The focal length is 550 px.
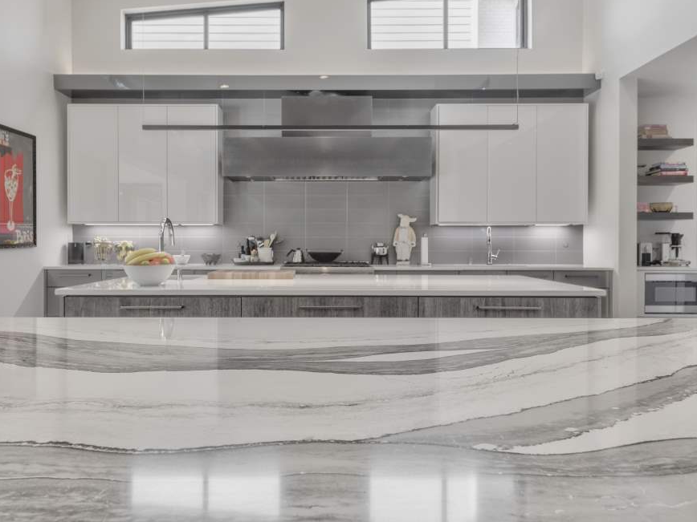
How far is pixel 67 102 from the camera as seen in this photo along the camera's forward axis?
5.00 meters

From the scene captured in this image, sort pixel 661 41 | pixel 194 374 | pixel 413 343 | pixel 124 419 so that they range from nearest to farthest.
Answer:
1. pixel 124 419
2. pixel 194 374
3. pixel 413 343
4. pixel 661 41

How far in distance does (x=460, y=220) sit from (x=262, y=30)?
8.63ft

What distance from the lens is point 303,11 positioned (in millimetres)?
5149

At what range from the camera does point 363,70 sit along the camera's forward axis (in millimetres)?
5201

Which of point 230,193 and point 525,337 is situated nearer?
point 525,337

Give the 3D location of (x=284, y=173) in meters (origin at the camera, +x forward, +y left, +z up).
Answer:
(4.86, 0.57, 0.78)

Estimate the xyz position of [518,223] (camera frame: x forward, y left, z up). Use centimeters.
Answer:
(502, -153, 34)

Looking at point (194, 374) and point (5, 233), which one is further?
point (5, 233)

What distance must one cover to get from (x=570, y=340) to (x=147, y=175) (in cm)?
449

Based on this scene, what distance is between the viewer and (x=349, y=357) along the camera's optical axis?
1006 mm

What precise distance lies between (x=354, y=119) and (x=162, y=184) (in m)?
1.83

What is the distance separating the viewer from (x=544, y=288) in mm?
2479

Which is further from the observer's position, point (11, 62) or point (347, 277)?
point (11, 62)

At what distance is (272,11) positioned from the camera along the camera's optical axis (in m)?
5.24

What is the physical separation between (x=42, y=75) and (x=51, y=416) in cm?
486

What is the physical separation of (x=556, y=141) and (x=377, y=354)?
14.8 ft

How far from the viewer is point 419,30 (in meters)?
5.29

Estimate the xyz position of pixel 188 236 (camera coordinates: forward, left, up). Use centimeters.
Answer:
(524, 155, 23)

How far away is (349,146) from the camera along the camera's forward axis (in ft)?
16.0

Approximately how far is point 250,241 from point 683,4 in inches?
149

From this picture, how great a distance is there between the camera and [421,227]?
17.7 ft

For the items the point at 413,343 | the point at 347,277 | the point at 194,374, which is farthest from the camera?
the point at 347,277
